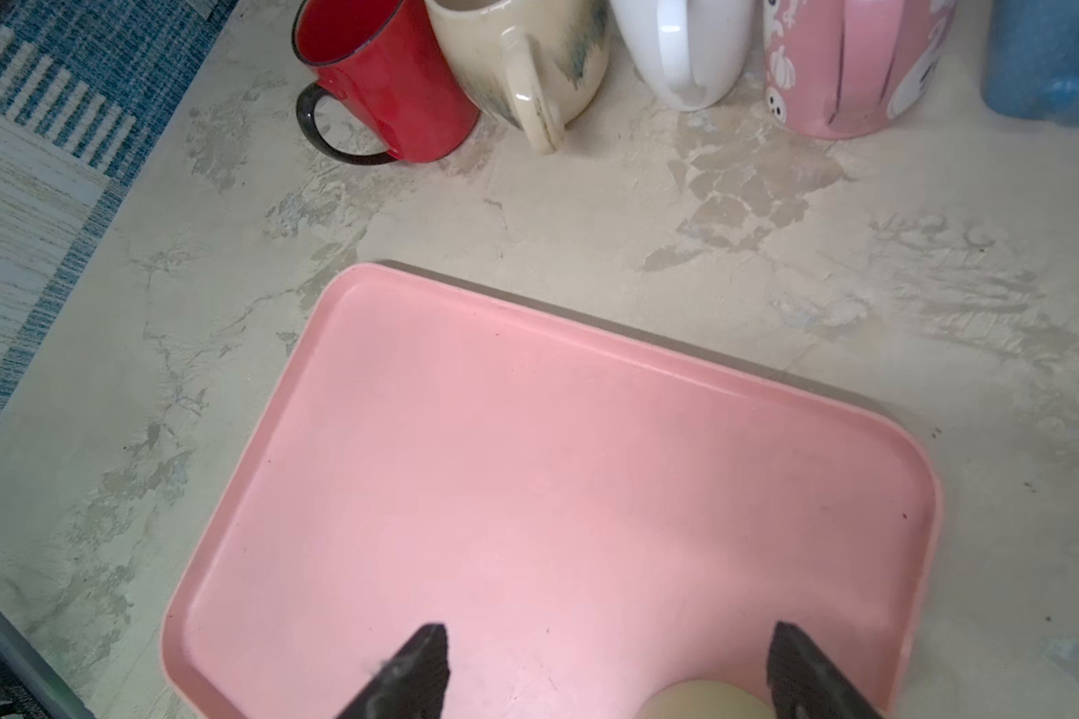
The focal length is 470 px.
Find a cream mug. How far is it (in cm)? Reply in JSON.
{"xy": [527, 40], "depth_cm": 23.9}
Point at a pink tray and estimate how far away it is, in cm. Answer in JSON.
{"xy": [513, 475], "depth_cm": 25.7}
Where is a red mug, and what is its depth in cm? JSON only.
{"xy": [384, 48], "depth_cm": 27.1}
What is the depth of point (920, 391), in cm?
21.1
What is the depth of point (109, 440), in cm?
37.4
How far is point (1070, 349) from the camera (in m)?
0.199
